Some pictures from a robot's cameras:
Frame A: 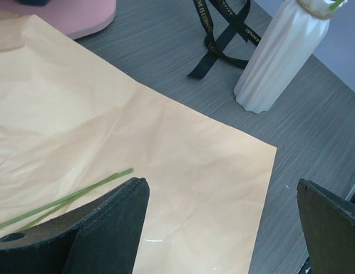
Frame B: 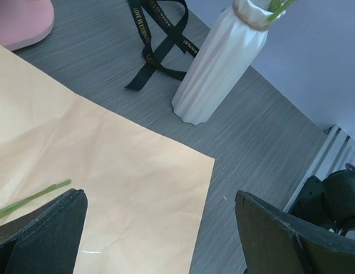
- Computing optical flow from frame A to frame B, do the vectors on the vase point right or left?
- Left
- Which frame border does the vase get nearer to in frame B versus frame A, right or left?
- Left
